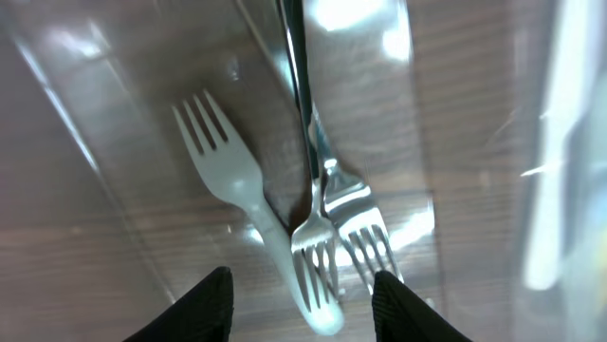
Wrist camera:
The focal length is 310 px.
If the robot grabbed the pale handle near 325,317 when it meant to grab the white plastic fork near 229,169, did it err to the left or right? right
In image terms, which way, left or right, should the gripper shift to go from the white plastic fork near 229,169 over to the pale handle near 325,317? right
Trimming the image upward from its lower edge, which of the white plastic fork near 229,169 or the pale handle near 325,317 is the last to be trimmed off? the white plastic fork
